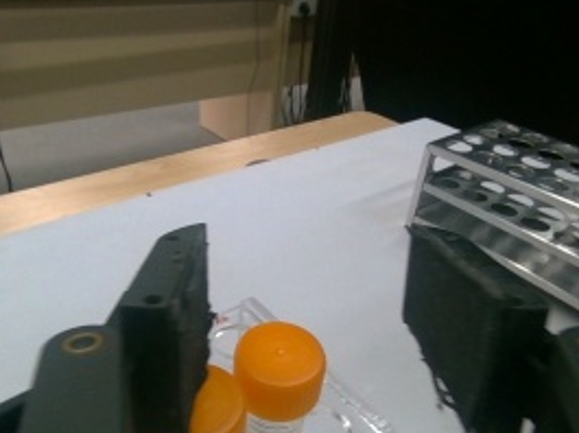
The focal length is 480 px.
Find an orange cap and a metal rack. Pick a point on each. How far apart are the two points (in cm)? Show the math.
Orange cap: at (280, 366), depth: about 10.3 cm
Metal rack: at (540, 197), depth: about 29.3 cm
Difference in the image plane: about 18.1 cm
Depth difference = 29.3 - 10.3 = 19.0 cm
Straight-line distance = sqrt(difference in the image plane^2 + depth difference^2) = sqrt(18.1^2 + 19.0^2) = 26.2 cm
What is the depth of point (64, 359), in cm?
6.8
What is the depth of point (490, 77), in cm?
112.0
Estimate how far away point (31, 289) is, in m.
0.295
